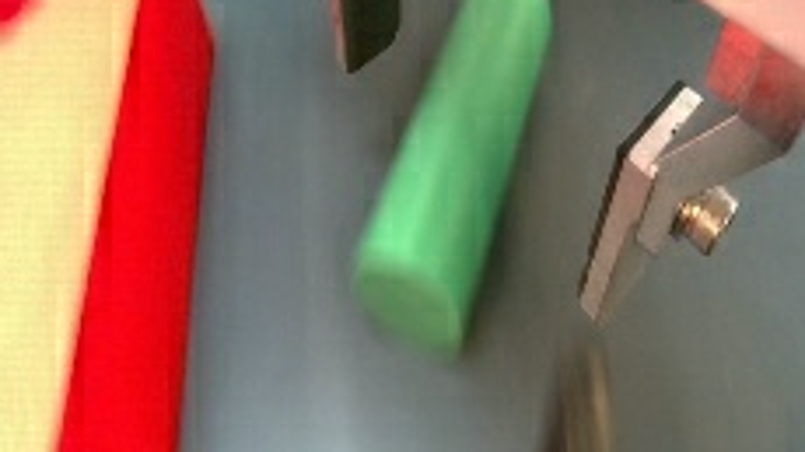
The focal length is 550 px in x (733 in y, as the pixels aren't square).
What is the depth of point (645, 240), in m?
0.11
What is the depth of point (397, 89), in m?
0.21
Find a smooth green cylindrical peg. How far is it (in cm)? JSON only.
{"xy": [425, 243], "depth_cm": 13.9}
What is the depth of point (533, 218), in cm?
18.0
